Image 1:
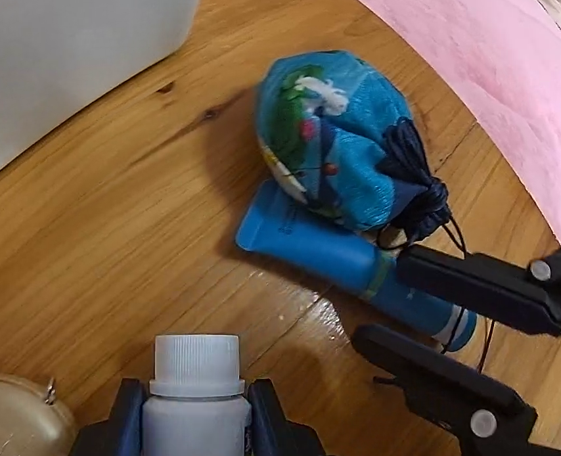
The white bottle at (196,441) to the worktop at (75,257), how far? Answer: Straight line: 104 millimeters.
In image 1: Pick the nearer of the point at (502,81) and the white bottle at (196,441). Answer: That's the white bottle at (196,441).
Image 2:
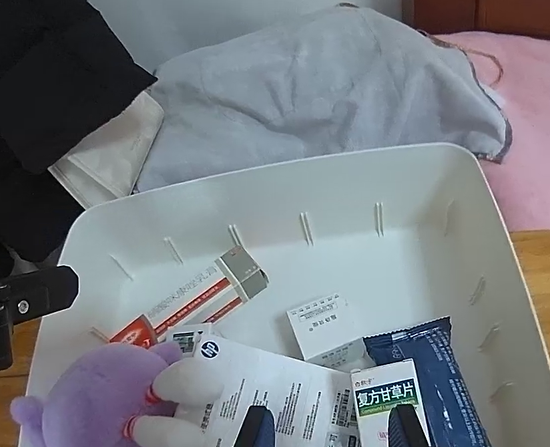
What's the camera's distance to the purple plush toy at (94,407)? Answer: It's about 190 millimeters away.
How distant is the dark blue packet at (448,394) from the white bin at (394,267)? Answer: Around 119 millimeters.
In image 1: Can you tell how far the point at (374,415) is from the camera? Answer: 179 millimeters.
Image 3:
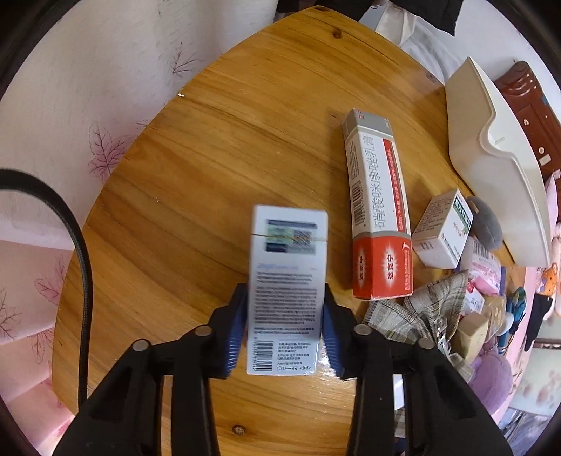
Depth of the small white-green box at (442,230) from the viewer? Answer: Around 139 millimeters.
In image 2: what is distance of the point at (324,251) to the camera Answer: Somewhere near 333 millimeters.
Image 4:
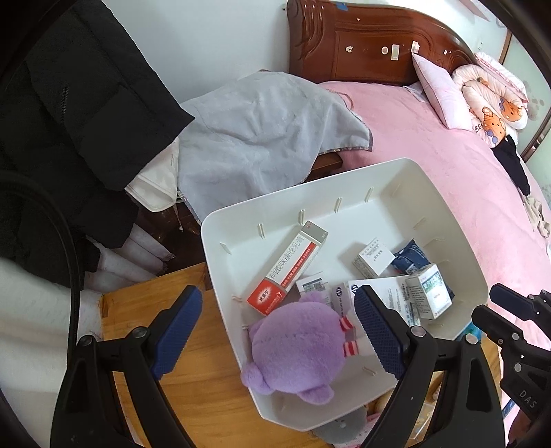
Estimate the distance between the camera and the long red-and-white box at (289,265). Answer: Approximately 244 millimeters.
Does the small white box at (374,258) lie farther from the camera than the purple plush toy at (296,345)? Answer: yes
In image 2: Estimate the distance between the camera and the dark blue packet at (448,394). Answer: 210 millimeters.
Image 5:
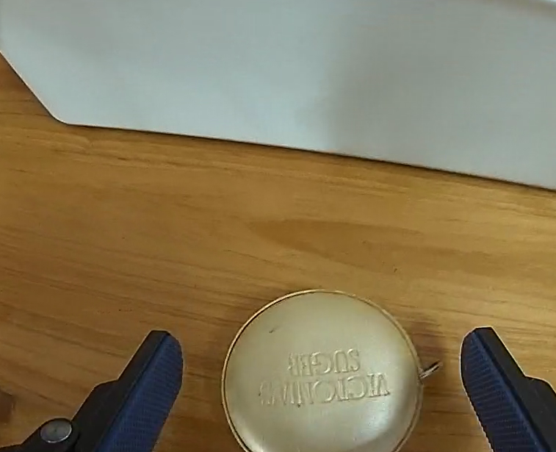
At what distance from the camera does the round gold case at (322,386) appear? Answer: The depth is 115 millimeters.
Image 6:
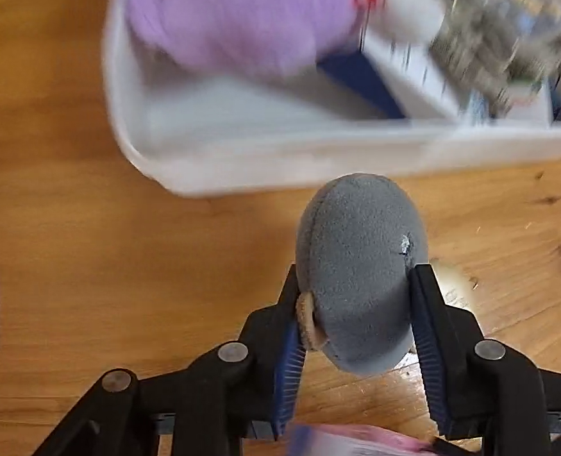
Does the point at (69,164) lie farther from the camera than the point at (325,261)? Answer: yes
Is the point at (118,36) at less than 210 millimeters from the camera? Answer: yes
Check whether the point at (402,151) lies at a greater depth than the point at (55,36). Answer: no
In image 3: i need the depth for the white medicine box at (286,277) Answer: That's 108 millimeters.
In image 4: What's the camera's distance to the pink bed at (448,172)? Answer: Somewhere near 481 millimeters.
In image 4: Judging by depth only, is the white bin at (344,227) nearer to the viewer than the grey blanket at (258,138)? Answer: yes
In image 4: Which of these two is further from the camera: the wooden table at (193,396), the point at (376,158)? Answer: The point at (376,158) lies farther out.
